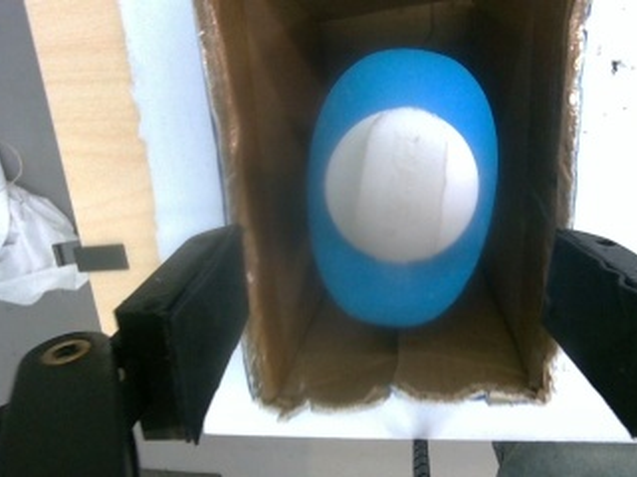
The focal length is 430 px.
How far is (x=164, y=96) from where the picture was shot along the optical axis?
0.983 feet

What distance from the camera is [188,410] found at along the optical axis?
0.073 m

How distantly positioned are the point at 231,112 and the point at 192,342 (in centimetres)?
7.7

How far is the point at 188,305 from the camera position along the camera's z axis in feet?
0.241

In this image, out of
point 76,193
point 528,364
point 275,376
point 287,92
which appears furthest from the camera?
point 76,193

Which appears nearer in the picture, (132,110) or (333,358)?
(333,358)

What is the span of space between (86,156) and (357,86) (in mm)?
290

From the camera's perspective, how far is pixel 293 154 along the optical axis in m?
0.186

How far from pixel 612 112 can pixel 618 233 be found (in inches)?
2.96

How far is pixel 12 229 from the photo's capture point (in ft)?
3.559

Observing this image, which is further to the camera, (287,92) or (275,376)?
(287,92)

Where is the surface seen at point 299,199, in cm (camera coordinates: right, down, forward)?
(-0.8, -1.7, 19.1)

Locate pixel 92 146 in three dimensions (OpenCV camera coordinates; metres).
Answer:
(-0.167, -0.069, 0.335)

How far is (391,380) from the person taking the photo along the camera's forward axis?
142mm

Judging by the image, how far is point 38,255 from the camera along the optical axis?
1105 mm

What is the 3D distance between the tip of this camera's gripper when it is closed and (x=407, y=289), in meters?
0.011

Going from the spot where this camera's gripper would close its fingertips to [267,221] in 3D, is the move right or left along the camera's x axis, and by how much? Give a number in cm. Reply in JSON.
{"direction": "left", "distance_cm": 3.6}

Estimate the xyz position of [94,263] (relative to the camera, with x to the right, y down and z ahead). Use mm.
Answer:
(-180, 20, 363)

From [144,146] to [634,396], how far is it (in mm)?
325

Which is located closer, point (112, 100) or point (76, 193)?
point (112, 100)

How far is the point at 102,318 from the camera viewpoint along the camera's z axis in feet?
1.236

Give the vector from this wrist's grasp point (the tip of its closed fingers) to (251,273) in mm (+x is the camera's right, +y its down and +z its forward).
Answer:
(-38, 3, 20)

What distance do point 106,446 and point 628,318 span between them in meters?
0.079

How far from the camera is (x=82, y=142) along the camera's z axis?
336 mm

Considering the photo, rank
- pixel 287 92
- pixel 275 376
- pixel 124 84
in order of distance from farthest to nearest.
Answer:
pixel 124 84 → pixel 287 92 → pixel 275 376

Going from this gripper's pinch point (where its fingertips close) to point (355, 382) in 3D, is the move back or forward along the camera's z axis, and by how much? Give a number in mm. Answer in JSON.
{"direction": "forward", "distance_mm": 36}
